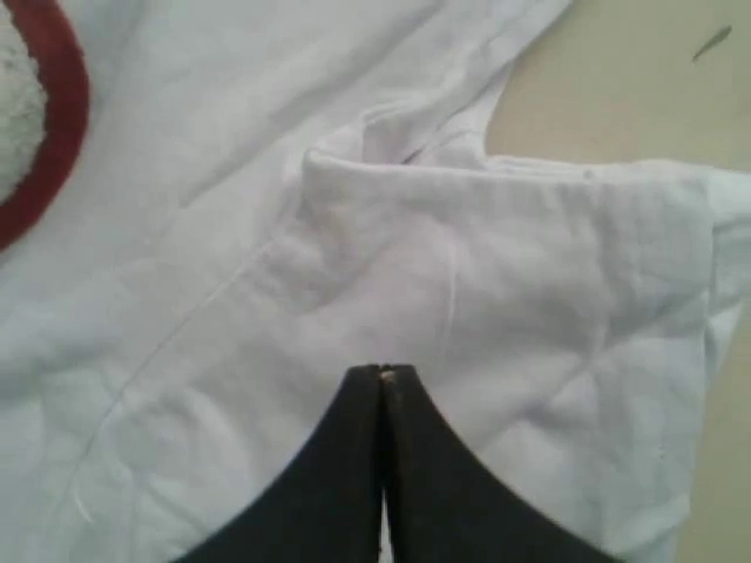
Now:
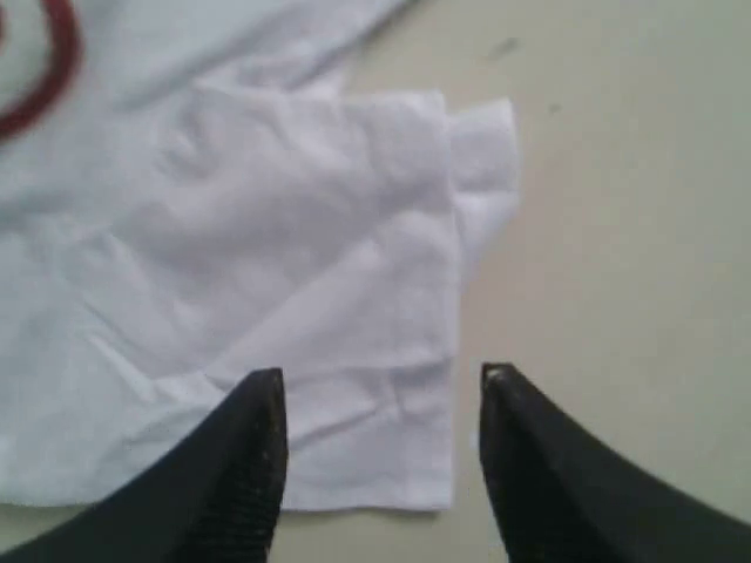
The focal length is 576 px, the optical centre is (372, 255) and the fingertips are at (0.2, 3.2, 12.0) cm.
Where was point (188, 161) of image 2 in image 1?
[309, 276]
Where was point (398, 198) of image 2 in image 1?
[635, 319]
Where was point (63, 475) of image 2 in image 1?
out of view
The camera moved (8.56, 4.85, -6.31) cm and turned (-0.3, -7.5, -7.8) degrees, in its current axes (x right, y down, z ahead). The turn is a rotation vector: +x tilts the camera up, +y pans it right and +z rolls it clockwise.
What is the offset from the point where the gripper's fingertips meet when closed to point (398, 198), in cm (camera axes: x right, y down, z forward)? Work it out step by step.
In image 1: (635, 319)
Lens distortion: small
Without the rotation = (635, 319) rotated by (0.3, 7.5, 7.8) degrees = (720, 363)
Parallax in x = 720 - 398 = 322 px
Pixels from centre = 720 - 372 = 348 px
Depth = (focal length × move right - pixels from centre × move ahead) / parallax = (576 × 8.56 - 348 × (-6.31)) / 322 = (4930.56 - (-2195.88)) / 322 = 7126.44 / 322 = 22.1 cm
Right of the camera = (x - centre x) × depth / focal length = (398 - 372) × 22.1 / 576 = 1.0 cm
Down from the camera = (y - centre y) × depth / focal length = (198 - 255) × 22.1 / 576 = -2.2 cm
From the fingertips = (right, down, depth) - fingertips = (1.0, -2.2, 22.1) - (0.2, 3.2, 12.0) = (0.8, -5.4, 10.1) cm
If I closed now, would that point be between the fingertips? no
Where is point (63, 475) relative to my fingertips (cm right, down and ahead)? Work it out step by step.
In image 1: out of view, so can't triangulate
Depth ≈ 25.0 cm
Right of the camera ≈ -13.2 cm
Down from the camera ≈ 9.4 cm
From the fingertips = (right, down, depth) - fingertips = (-13.2, 9.4, 25.0) - (0.2, 3.2, 12.0) = (-13.4, 6.2, 13.0) cm
If I closed now, would that point be between the fingertips? no
